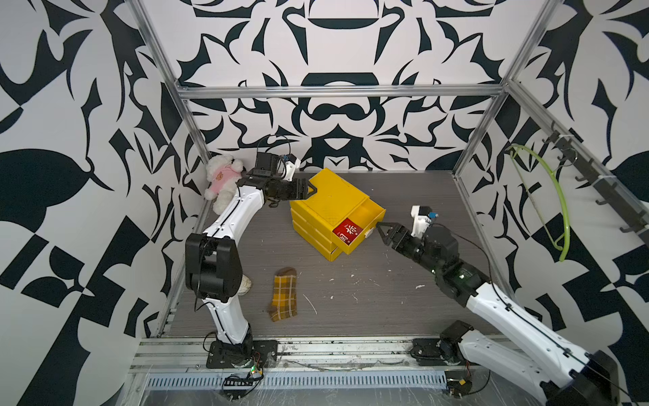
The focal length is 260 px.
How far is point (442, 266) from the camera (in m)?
0.572
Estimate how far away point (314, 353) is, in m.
0.767
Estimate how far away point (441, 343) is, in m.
0.679
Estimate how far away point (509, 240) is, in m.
0.940
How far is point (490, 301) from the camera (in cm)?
50.9
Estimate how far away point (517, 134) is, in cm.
90.2
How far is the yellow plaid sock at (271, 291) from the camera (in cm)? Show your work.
Edges: (268, 311), (274, 271)
Physical size: about 13.1 cm
Size in the image = sqrt((274 - 268)^2 + (311 - 271)^2) = 40 px
Depth = focal length * physical size / size in the image = 260 * 13.1 / 40 = 85.2 cm
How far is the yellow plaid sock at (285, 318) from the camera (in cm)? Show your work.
Edges: (273, 322), (297, 314)
Physical size: about 7.7 cm
Size in the image = sqrt((297 - 273)^2 + (322 - 314)^2) = 25 px
Depth = focal length * physical size / size in the image = 260 * 7.7 / 25 = 80.1 cm
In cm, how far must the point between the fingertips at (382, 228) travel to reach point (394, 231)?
9.6
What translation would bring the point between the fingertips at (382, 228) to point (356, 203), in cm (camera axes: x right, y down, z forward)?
-6.9, -7.1, 7.2
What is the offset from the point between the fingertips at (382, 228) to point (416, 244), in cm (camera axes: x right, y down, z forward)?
6.1, 2.8, -11.2
